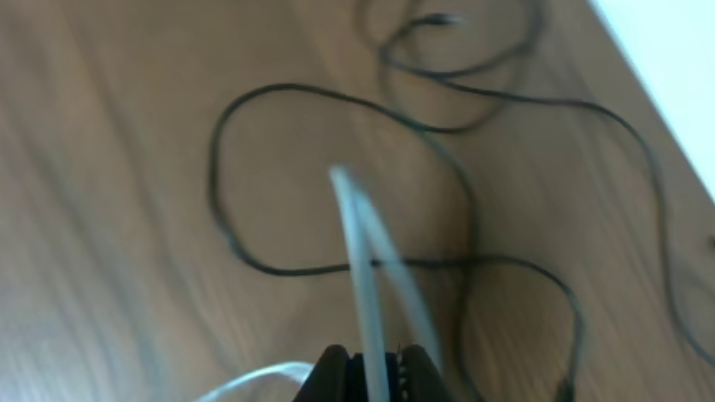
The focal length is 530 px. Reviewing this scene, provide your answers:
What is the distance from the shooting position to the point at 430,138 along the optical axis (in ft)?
1.67

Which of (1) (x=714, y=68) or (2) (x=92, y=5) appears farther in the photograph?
(1) (x=714, y=68)

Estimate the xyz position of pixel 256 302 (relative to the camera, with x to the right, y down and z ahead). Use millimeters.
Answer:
(-79, 80, 424)

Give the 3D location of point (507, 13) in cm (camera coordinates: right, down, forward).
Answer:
(16.7, -20.8, 58.2)

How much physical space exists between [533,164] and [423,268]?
16.6 cm

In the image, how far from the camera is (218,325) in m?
0.41

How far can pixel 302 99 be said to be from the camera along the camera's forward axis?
0.48 m

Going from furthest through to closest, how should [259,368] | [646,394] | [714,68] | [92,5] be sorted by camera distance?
[714,68] → [646,394] → [92,5] → [259,368]

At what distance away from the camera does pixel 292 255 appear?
442mm

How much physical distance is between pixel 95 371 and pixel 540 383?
358mm

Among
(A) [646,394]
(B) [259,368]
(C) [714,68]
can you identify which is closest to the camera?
(B) [259,368]

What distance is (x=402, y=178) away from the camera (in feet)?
1.61

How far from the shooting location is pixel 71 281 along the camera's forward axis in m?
0.39

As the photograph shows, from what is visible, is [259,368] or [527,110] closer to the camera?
[259,368]

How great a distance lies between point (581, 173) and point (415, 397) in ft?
1.74

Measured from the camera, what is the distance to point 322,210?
1.508 feet

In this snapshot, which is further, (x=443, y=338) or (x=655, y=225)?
(x=655, y=225)

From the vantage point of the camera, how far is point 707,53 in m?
0.53

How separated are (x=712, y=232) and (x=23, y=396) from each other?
2.156 feet

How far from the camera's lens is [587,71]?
590 millimetres

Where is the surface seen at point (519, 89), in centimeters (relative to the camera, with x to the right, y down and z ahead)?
(17.1, -11.8, 55.5)

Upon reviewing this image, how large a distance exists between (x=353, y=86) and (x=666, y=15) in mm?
349

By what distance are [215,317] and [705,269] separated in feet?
1.64
